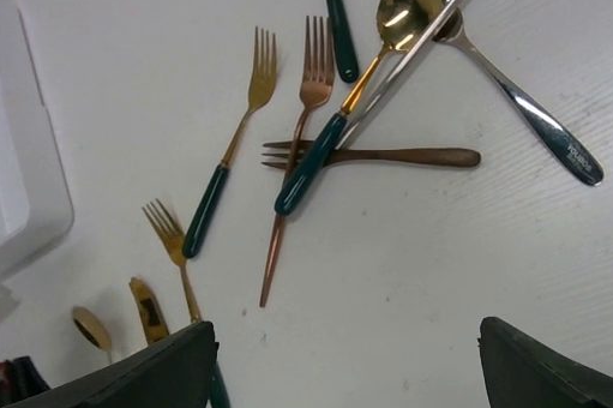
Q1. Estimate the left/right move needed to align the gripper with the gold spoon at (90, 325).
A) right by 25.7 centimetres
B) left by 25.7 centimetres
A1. B

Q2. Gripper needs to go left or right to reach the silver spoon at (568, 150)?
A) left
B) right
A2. B

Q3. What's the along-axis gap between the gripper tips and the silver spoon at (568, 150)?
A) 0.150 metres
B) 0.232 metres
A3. A

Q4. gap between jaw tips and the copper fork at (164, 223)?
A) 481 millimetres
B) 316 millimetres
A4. B

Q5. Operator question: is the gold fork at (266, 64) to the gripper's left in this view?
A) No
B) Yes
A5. B

